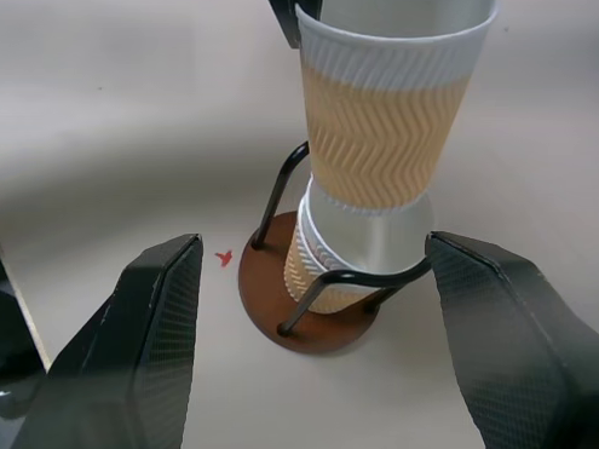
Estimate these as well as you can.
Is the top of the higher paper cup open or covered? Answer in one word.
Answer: Open
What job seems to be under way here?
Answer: Stacking or unstacking paper cups
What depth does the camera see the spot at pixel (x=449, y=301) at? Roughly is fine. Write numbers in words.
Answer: ten centimetres
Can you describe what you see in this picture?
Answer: Two white paper cups with tan wavy bands, one above the other, are at a round brown holder with black bars on a pale surface, with my dark gripper fingers at either side.
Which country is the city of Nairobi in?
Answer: Nairobi is in Kenya.
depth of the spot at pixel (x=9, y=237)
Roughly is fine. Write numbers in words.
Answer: thirty-one centimetres
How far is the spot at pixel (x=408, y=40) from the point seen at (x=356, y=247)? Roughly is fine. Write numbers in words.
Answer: eleven centimetres
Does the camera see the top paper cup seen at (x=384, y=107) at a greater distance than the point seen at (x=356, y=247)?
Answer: no
